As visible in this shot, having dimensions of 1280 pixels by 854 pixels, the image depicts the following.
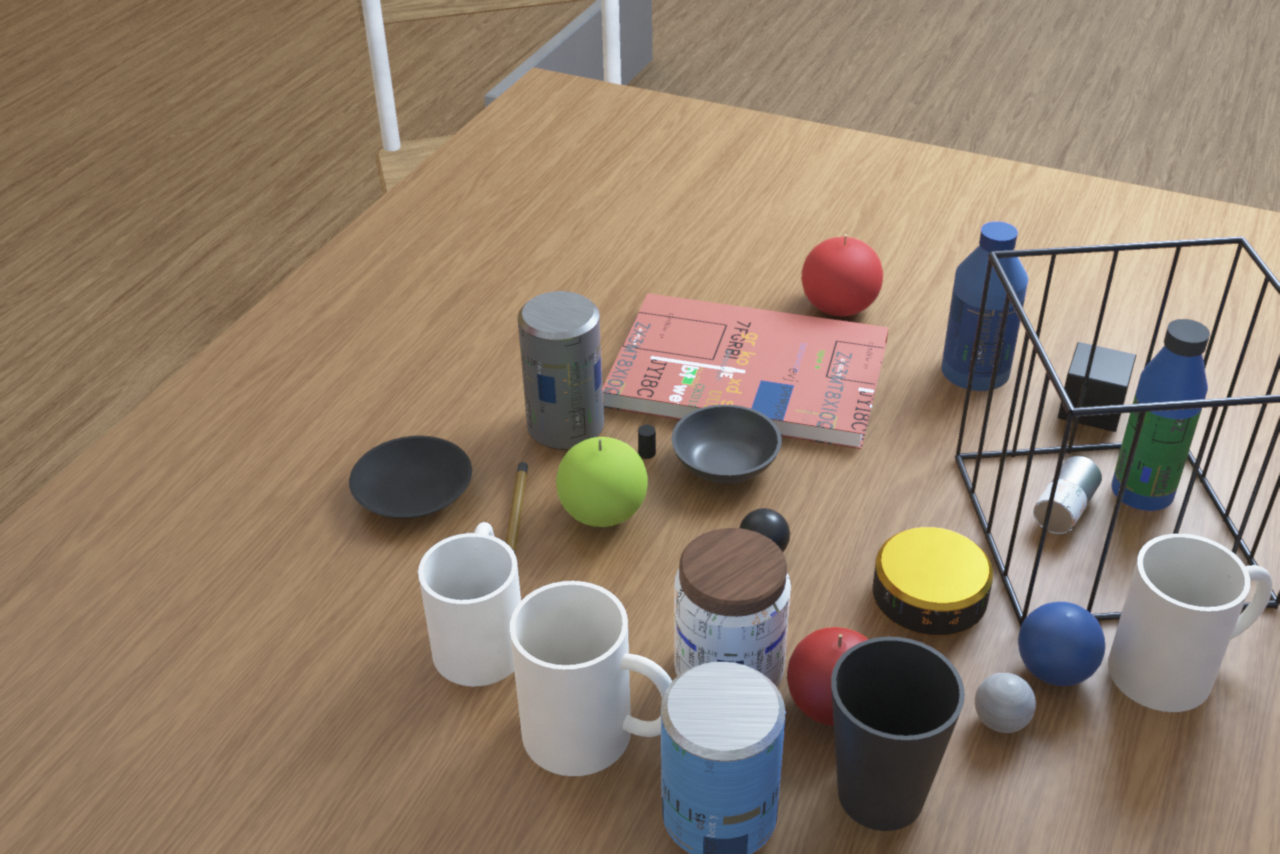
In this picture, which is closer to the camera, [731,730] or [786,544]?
[731,730]

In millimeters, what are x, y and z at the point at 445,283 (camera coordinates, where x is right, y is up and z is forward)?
(-192, 141, 1378)

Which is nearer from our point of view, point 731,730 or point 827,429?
point 731,730

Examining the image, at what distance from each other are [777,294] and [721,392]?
18.5cm

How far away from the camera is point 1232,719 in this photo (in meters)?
0.952

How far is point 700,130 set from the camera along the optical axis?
1612 mm

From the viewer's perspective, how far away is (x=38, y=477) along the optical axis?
2.400 metres

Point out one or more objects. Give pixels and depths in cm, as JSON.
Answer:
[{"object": "cap", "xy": [647, 441], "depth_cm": 115.8}, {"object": "ball", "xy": [1005, 702], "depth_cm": 92.2}]

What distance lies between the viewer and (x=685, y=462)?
1123mm

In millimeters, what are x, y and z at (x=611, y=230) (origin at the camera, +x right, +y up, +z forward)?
(-30, 204, 1448)

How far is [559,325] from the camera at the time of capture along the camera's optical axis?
111.0cm

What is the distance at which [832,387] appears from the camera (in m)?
1.212

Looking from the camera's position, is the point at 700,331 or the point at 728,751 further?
the point at 700,331

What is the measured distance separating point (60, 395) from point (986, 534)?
2.005 m

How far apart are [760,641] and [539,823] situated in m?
0.185

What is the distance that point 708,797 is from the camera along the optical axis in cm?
82.9

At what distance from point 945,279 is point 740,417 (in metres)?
0.317

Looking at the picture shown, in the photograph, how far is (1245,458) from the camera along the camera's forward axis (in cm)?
105.8
